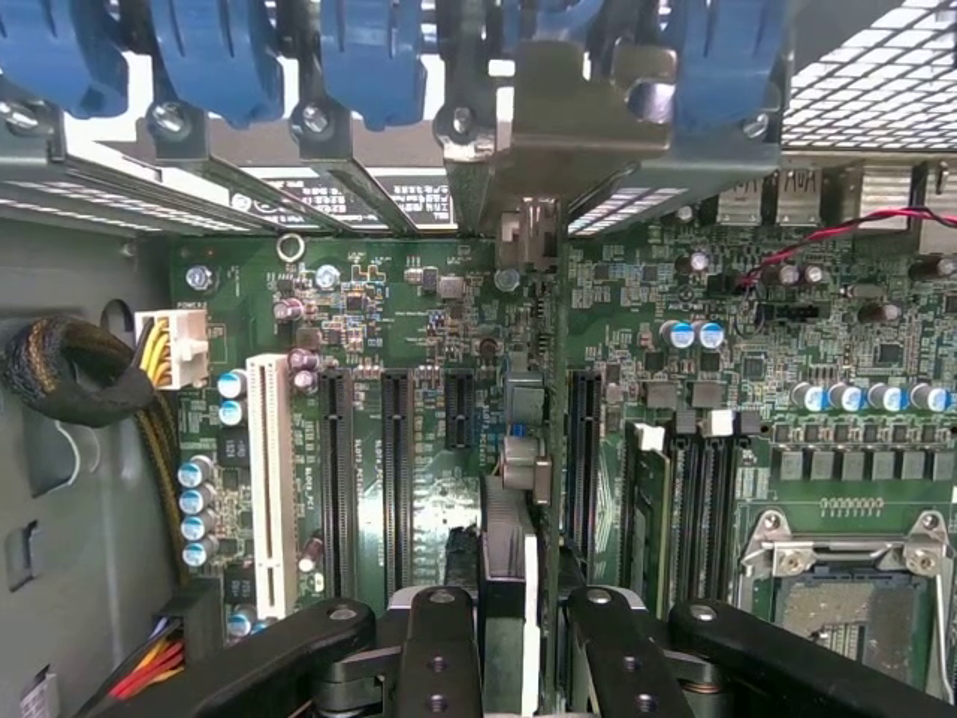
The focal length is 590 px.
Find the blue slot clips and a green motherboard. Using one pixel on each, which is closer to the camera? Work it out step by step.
Blue slot clips: at (226, 62), depth ≈ 6.8 cm
Green motherboard: at (405, 286), depth ≈ 19.1 cm
Depths: 6.8 < 19.1
Answer: blue slot clips
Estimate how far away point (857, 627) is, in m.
0.205
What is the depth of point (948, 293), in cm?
19.4
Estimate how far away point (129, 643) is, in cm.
17.9
